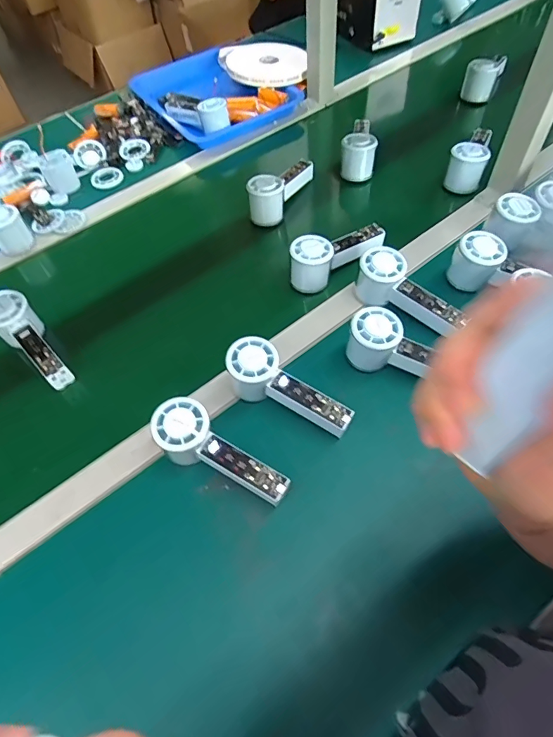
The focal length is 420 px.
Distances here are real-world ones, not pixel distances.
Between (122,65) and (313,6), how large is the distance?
80.08 inches

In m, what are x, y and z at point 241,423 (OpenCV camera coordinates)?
(-0.041, 0.065, 0.494)

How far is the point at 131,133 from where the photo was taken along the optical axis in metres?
0.836

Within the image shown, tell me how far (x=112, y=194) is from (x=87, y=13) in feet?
7.128

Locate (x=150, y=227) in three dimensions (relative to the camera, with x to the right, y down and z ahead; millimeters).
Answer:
(-244, -274, 821)

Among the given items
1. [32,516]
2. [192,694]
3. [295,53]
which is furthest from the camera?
[295,53]

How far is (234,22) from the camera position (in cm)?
214.1

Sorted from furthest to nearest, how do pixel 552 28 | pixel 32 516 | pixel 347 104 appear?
pixel 347 104 → pixel 552 28 → pixel 32 516

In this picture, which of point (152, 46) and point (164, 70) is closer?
point (164, 70)

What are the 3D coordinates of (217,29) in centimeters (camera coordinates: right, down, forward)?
(-29.8, -172.5, 214.5)

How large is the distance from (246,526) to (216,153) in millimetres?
708

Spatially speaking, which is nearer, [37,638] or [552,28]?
[37,638]

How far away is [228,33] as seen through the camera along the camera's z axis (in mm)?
2162

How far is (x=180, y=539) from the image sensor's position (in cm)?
42.6

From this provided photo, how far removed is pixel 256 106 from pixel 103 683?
914 millimetres

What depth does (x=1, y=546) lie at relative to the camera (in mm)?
419

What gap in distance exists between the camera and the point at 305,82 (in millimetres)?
861

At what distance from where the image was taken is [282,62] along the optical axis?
0.877 meters

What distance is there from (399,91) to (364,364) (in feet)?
2.947

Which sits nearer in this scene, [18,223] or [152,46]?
[18,223]

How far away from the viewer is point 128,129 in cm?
84.6

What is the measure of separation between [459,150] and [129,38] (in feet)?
7.748

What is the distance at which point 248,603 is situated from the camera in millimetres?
406
